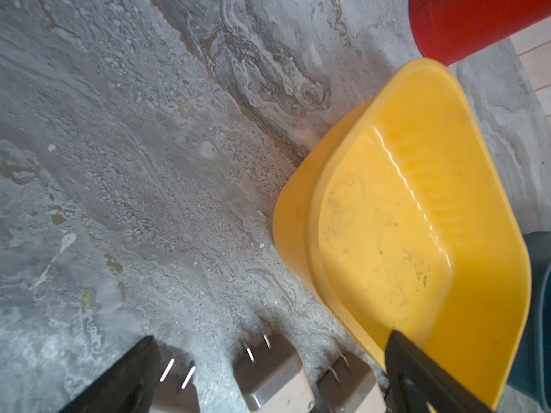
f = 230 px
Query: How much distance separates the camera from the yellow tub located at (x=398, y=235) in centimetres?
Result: 22.0 cm
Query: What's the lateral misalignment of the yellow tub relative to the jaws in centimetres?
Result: right by 12.1 cm
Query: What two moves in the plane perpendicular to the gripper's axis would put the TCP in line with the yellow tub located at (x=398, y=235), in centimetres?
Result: right by 12.1 cm; down by 3.1 cm
